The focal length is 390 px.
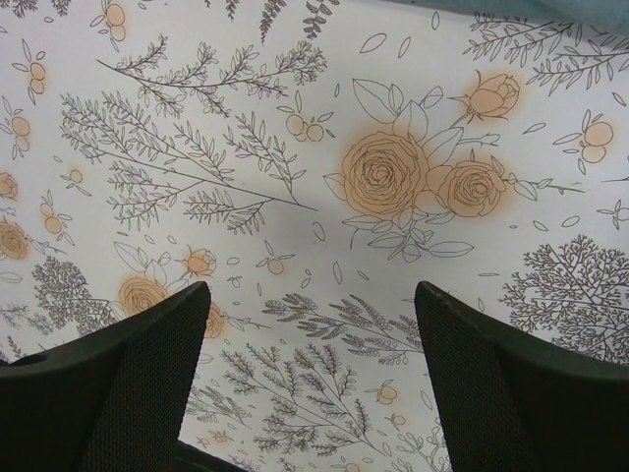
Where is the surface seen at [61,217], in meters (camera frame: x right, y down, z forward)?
(-0.160, -0.014, 0.242)

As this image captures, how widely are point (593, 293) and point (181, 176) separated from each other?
0.214m

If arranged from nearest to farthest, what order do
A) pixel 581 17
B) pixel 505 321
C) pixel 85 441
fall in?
pixel 85 441
pixel 581 17
pixel 505 321

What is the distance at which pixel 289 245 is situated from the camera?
0.209m

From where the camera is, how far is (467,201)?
0.583 ft

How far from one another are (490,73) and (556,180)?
0.178ft

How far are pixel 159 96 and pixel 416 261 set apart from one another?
0.511 ft

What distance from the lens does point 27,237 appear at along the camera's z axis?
0.838ft

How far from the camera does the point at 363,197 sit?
0.622 feet

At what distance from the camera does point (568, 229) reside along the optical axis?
0.171 m

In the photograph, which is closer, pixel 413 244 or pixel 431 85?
pixel 431 85

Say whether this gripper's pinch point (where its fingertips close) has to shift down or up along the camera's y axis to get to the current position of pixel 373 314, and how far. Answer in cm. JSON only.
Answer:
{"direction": "down", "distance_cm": 2.1}

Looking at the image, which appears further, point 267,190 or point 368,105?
point 267,190

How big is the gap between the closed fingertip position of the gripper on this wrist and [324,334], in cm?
8.2

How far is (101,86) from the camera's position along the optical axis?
204 millimetres

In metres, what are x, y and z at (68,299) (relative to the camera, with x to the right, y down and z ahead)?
(-0.171, 0.041, 0.266)

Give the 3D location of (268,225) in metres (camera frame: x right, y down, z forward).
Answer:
(-0.025, -0.008, 0.208)

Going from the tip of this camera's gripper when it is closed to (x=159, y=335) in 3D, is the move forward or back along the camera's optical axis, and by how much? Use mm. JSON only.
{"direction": "back", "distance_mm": 46}

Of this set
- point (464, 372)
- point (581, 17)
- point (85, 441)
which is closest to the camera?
point (85, 441)

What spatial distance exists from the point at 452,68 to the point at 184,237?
164 mm

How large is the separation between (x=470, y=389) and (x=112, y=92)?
0.216 m

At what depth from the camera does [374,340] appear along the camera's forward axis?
0.216m

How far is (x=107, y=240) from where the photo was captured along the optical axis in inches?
9.41

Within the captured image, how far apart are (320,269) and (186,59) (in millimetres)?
126

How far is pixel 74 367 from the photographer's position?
2.72 inches

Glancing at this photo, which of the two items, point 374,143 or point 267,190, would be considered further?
point 267,190

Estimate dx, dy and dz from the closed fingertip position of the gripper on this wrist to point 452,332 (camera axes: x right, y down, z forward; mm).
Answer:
(41, 7, -39)
